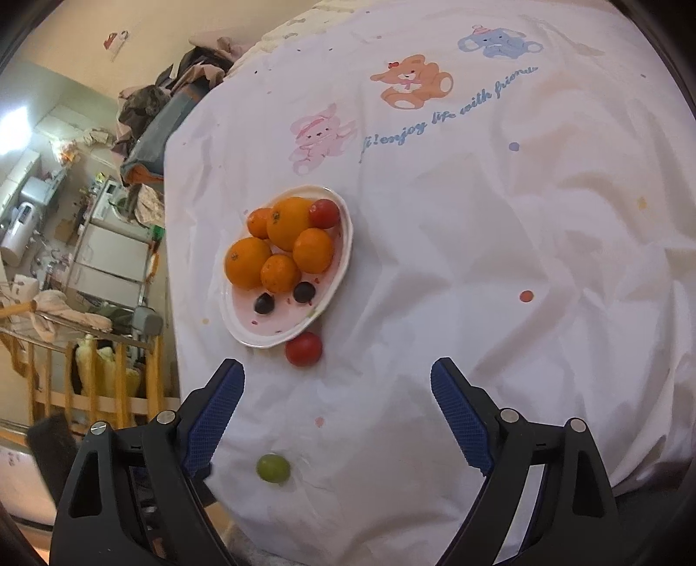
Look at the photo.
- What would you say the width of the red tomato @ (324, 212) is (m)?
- I'd put it at 0.030 metres.
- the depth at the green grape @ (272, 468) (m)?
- Depth: 0.206 metres.
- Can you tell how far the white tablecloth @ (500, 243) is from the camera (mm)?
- The depth is 175 millimetres.
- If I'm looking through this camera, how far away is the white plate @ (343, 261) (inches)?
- The white plate @ (343, 261) sits about 9.4 inches away.
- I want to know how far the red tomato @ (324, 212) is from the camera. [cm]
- 25.4 centimetres, roughly.
